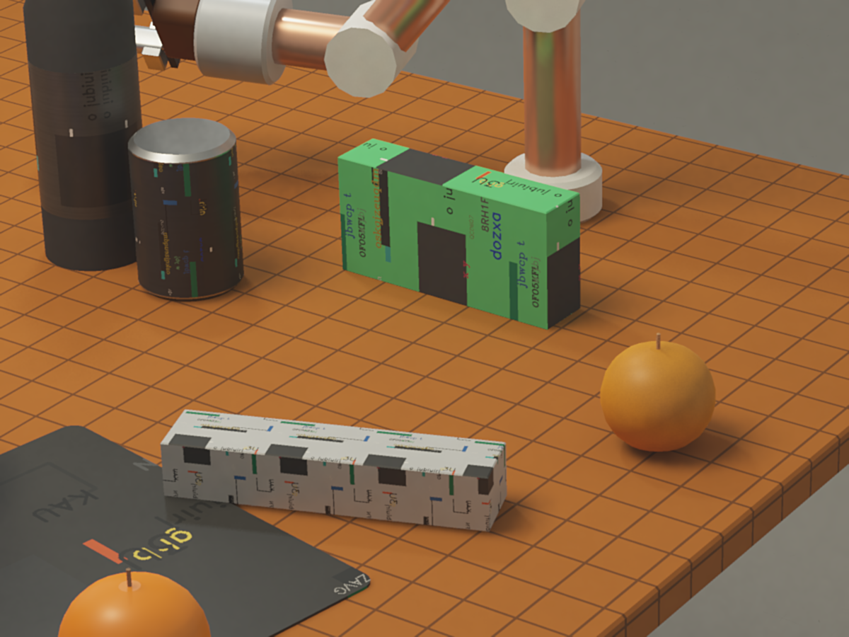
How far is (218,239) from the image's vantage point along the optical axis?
2.05 m

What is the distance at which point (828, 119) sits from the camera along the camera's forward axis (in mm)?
4494

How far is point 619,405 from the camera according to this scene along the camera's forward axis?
5.996 feet

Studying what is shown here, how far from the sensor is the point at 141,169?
2.03 m

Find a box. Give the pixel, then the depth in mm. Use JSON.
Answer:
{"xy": [335, 470], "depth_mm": 1777}

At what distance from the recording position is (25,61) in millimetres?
2493

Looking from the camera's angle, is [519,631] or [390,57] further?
[390,57]

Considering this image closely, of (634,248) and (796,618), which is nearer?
(634,248)

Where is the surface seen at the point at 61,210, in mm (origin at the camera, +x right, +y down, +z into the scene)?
(-255, -76, 2102)

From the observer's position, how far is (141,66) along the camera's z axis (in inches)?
97.40

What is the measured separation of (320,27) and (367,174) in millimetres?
161

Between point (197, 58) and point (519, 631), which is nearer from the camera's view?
point (519, 631)

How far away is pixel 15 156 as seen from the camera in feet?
7.58

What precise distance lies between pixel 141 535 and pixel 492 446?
215 mm

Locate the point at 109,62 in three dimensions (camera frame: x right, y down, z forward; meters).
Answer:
(-0.216, -0.176, 2.055)

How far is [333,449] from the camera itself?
1788 mm

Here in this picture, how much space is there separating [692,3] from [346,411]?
313.6 centimetres

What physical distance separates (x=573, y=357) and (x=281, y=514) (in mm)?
271
